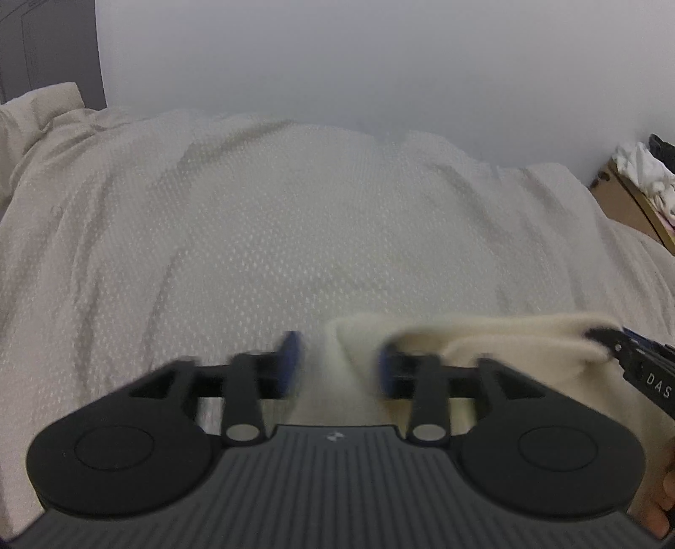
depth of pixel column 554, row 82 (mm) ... 510
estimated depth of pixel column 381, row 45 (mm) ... 539
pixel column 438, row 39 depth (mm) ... 507
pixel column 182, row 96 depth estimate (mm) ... 654
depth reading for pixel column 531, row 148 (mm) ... 661
